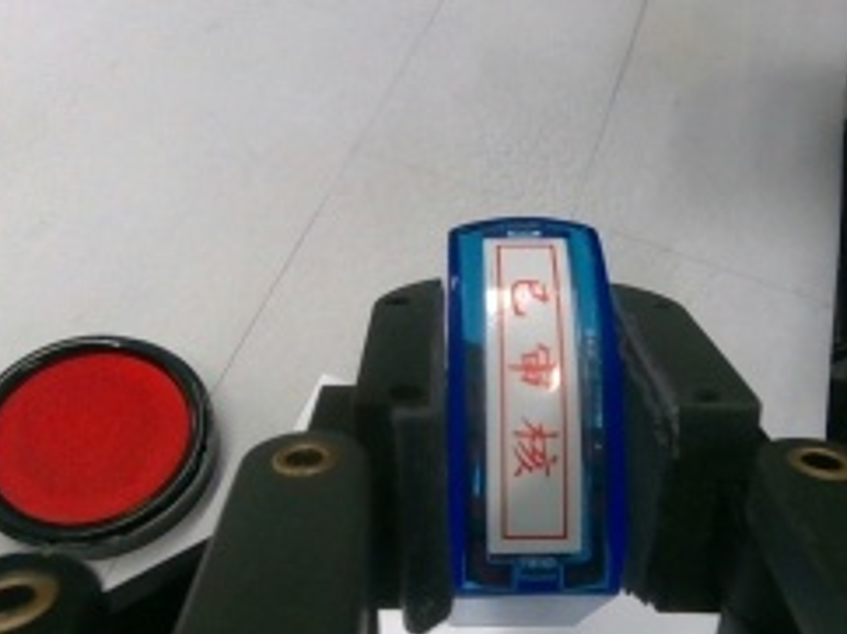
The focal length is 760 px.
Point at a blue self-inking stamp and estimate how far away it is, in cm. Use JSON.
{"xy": [537, 516], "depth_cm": 9.8}
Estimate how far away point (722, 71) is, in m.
0.360
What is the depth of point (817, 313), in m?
0.292
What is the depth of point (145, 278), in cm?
26.2
